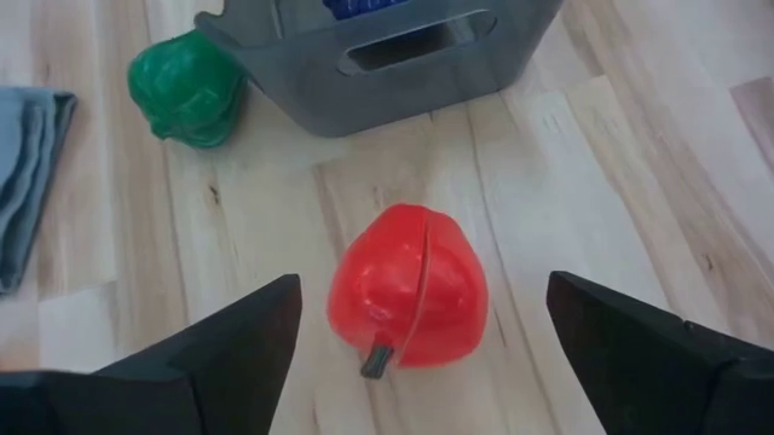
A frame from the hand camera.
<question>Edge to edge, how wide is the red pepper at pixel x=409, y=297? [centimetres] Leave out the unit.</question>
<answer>5.7</answer>
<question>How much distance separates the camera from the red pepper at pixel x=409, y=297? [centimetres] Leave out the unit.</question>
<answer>12.7</answer>
